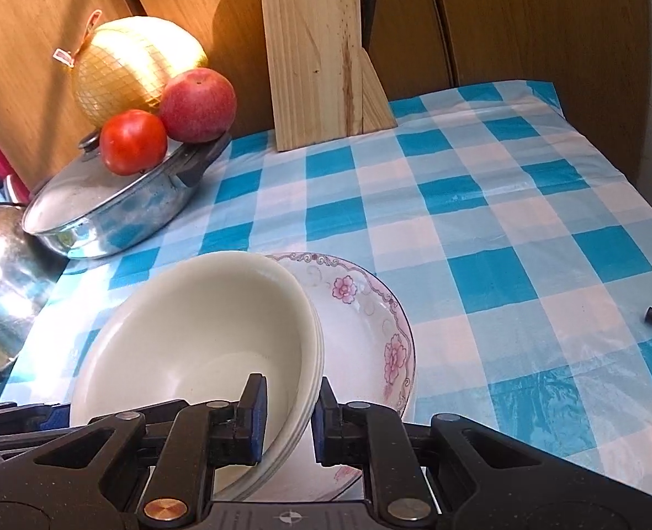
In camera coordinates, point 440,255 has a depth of 31.6 centimetres.
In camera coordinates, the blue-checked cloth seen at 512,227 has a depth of 31.8 centimetres.
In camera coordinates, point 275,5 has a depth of 39.3 centimetres.
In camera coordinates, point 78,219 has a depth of 36.7 centimetres.
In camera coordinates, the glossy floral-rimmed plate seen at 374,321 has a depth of 23.2 centimetres.
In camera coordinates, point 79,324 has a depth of 36.9 centimetres.
